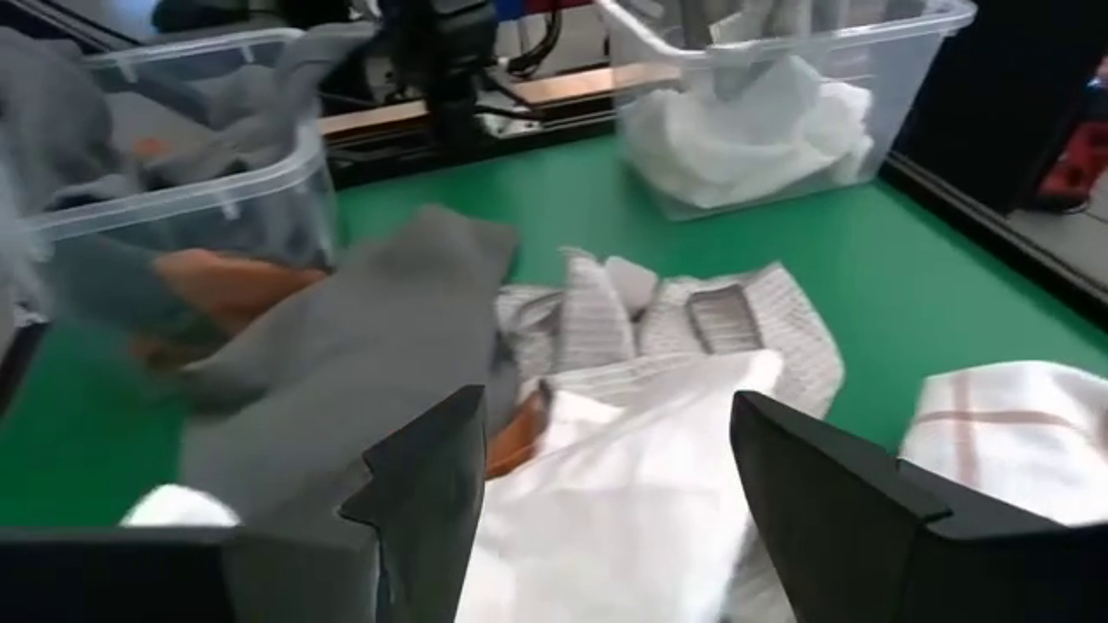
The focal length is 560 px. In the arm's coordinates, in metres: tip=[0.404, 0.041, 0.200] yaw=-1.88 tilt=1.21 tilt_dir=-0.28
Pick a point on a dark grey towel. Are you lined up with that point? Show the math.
Dark grey towel: at (374, 343)
Going straight down, the gripper lands at: (619, 594)
Offset right in the picture ≈ -0.118 m
Offset up in the picture ≈ 0.141 m
Picture right, in the arm's axes = (cos(yaw), sin(yaw)) = (cos(-1.88), sin(-1.88)) = (-0.304, -0.953)
Picture up, in the arm's axes = (-sin(yaw), cos(yaw)) = (0.953, -0.304)
Move = offset right × picture right + offset up × picture up = -0.118 × (-0.304, -0.953) + 0.141 × (0.953, -0.304) = (0.170, 0.070) m
Target = tip + move = (0.404, 0.041) + (0.170, 0.070) = (0.574, 0.111) m
Distance to move = √(0.170² + 0.070²) = 0.184 m
Lined up (within 0.02 m)? 0.184 ≥ 0.02, so no
